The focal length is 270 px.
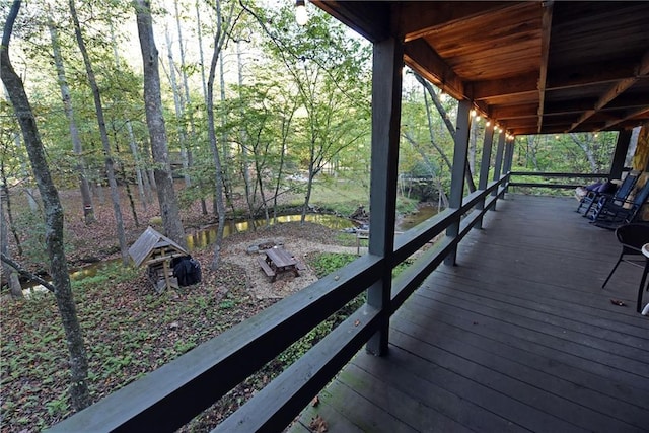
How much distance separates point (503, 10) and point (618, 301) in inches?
115

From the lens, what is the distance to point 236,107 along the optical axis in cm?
783

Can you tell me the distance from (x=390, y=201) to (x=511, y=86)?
8.15 ft

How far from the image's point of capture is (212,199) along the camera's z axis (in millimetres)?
13305

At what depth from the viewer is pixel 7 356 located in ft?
13.0

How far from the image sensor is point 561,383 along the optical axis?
5.60ft

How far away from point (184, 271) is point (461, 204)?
556cm

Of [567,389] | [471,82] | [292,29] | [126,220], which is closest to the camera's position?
[567,389]

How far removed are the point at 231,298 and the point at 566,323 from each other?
511 cm

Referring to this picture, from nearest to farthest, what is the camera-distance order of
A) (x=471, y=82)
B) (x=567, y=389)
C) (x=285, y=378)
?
1. (x=285, y=378)
2. (x=567, y=389)
3. (x=471, y=82)

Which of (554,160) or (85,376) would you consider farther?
(554,160)

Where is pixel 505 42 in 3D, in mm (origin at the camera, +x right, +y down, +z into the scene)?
(1360, -1311, 2043)

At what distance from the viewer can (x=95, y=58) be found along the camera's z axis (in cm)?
627

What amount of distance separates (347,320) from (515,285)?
231 cm

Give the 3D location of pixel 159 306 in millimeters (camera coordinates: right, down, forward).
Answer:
(-3147, 1723, 5191)

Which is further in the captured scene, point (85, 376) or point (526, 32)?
point (85, 376)

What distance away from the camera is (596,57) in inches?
98.3

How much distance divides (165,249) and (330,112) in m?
6.81

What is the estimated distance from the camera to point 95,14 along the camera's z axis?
5.13 metres

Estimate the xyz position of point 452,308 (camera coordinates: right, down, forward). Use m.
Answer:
(1.22, 0.87, 2.58)

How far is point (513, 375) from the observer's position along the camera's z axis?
1787mm

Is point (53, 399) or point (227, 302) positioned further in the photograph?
point (227, 302)

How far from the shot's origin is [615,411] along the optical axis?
1.52 metres
